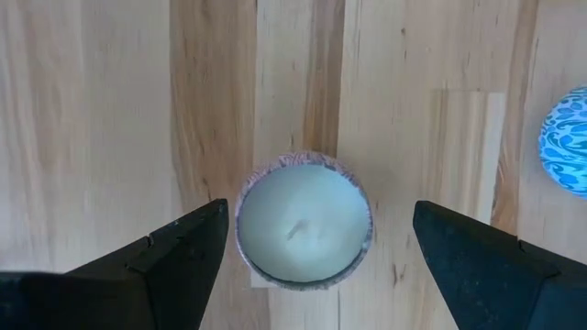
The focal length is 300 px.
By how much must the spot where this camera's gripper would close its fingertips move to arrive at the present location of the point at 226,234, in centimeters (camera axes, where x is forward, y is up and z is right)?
(-0.4, -0.4, -3.5)

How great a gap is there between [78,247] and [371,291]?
16.9 cm

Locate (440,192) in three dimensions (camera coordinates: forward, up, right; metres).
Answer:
(0.165, -0.014, 0.081)

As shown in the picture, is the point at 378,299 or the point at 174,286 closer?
the point at 174,286

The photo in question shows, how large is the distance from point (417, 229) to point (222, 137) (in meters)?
0.106

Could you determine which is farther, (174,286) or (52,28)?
(52,28)

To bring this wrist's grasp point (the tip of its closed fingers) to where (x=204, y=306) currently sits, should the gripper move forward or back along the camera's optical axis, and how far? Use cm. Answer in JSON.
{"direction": "back", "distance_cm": 2.1}

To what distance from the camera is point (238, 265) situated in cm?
16.9

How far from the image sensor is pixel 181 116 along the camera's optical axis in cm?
15.8

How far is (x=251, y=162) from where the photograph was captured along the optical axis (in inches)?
6.35

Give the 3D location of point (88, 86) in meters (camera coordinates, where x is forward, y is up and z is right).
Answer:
(0.155, 0.043, -0.109)

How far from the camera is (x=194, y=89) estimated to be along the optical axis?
156 mm

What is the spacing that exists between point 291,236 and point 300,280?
0.85 inches

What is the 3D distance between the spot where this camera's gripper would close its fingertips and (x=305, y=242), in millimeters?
33

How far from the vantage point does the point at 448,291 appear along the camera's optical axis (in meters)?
0.087

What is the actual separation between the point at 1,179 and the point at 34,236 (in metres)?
0.035

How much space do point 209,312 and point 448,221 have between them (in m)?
0.145

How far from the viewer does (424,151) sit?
16.2 centimetres

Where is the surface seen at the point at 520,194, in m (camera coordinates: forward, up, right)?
(0.165, -0.015, 0.127)

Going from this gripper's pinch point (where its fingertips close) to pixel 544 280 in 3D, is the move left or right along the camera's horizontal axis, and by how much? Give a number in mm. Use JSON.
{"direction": "right", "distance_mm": 38}

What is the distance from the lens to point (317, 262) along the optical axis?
0.454ft

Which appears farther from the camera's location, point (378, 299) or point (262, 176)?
point (378, 299)

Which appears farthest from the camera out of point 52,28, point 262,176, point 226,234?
point 52,28

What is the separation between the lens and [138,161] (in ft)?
0.527

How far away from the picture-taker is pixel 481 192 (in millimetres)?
165

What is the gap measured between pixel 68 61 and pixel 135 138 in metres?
0.052

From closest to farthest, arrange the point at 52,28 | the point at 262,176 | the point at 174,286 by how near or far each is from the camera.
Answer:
the point at 174,286 → the point at 262,176 → the point at 52,28
